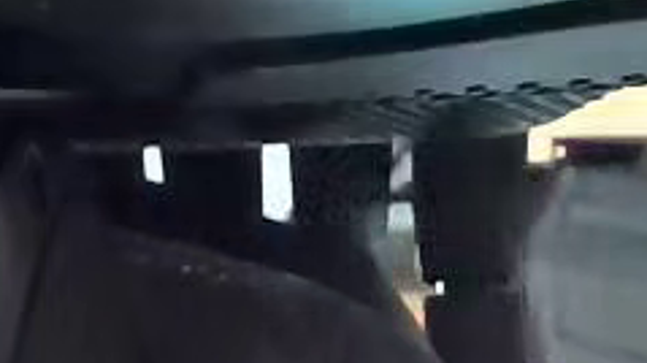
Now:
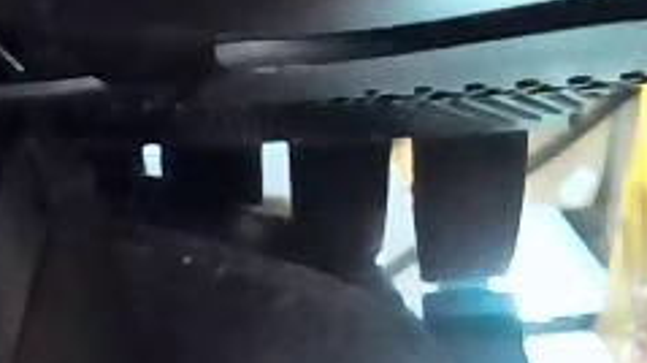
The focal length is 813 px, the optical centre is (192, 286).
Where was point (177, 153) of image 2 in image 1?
on the gripper
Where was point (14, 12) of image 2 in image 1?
on the gripper
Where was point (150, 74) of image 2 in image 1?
on the gripper
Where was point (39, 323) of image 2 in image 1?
on the gripper
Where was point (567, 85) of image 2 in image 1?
on the gripper
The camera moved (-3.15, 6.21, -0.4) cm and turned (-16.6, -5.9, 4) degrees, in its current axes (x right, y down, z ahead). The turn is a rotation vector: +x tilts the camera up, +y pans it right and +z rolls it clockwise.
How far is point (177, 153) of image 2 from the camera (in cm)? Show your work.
Match in image 1: it moves with the camera, so can't triangulate
Depth by eye ~ 10.5 cm
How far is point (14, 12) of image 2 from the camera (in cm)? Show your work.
Match in image 1: it moves with the camera, so can't triangulate
Depth by eye ~ 5.7 cm
